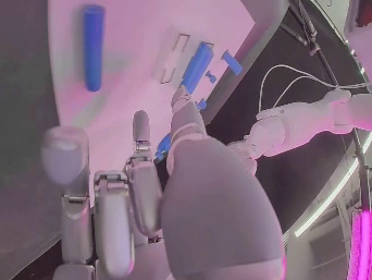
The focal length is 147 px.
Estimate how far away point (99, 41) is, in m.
0.073
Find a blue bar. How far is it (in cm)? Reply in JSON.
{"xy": [93, 46], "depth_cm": 7.3}
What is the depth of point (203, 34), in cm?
17.1
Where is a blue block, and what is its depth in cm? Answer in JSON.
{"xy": [195, 65], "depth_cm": 16.8}
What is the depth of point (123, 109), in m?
0.166
